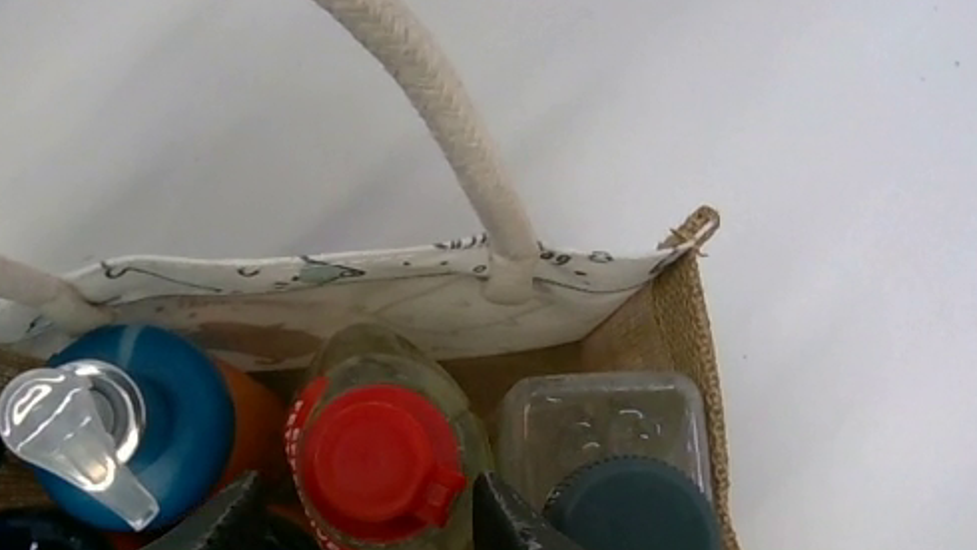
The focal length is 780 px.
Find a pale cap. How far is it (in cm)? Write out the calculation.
Pixel: (136, 421)
Endpoints: (61, 478), (131, 381)
Size in pixels = sqrt((131 - 61)^2 + (478 - 381)^2) = 120 px
Actual size ≈ 2.5 cm
Distance = focal length * actual size / size in pixels = 780 * 2.5 / 120 = 16.2 cm
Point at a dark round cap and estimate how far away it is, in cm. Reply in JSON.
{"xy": [635, 515], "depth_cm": 15.4}
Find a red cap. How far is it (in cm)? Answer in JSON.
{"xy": [375, 463], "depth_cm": 13.5}
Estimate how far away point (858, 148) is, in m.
0.344
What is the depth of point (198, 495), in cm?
20.3
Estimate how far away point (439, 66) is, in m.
0.129
